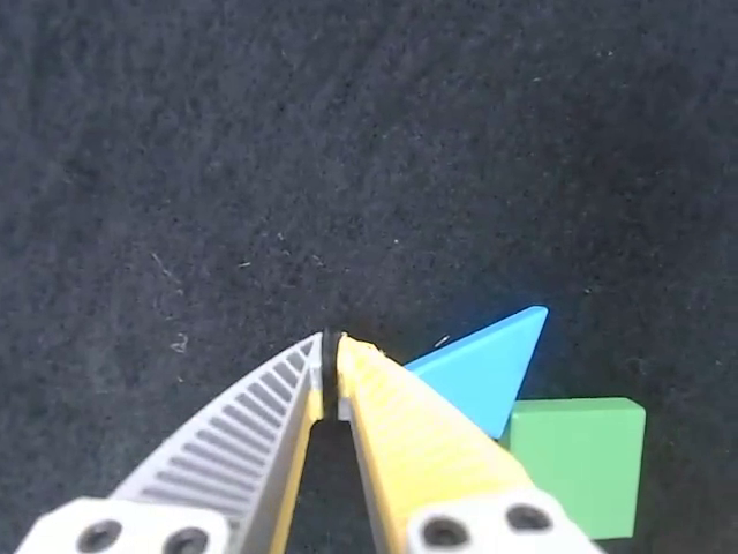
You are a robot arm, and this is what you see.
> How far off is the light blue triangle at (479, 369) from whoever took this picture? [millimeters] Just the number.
123
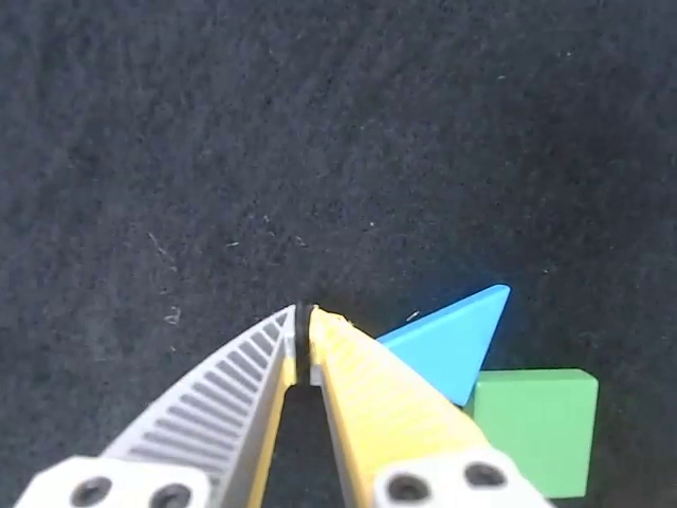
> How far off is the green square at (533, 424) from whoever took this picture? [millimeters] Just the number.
130
